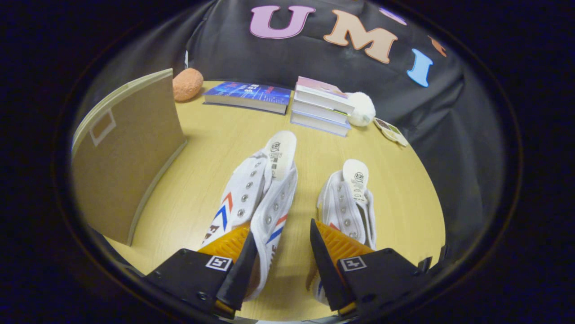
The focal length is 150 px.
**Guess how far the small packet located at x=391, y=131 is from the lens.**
53.0 cm.

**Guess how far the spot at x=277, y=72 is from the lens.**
59.2 cm.

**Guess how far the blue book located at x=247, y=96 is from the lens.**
35.9 cm.

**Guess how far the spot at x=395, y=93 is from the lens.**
54.9 cm.

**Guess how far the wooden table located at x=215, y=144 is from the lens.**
25.3 cm.

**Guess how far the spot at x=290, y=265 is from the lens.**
14.6 cm.

